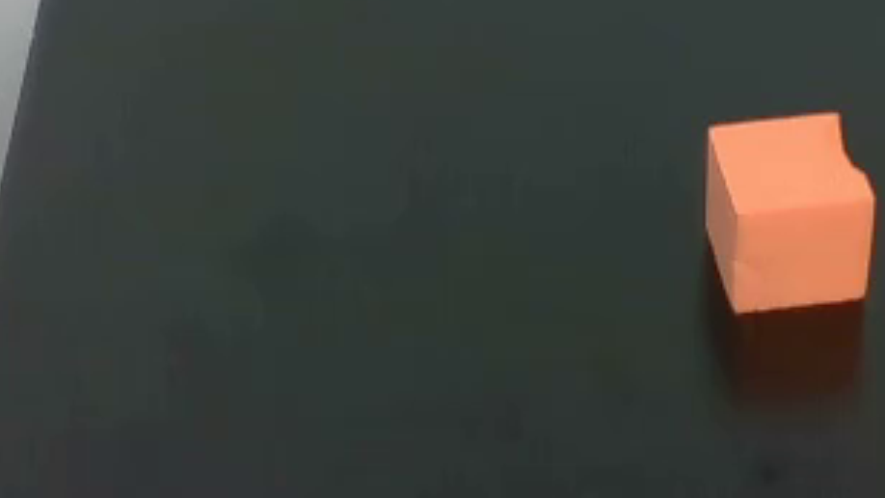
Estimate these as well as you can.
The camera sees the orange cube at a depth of 47.2 cm.
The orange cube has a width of 4.9 cm.
